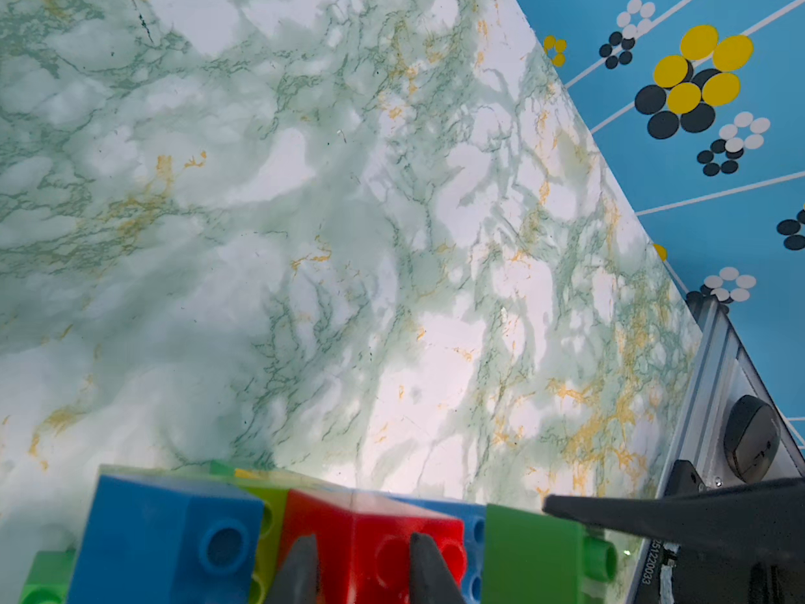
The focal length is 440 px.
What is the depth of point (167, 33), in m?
0.23
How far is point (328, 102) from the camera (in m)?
0.27
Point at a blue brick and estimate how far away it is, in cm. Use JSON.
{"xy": [165, 562], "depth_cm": 8.2}
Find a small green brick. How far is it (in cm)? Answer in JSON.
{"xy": [542, 552], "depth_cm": 11.8}
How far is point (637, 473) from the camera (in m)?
0.38
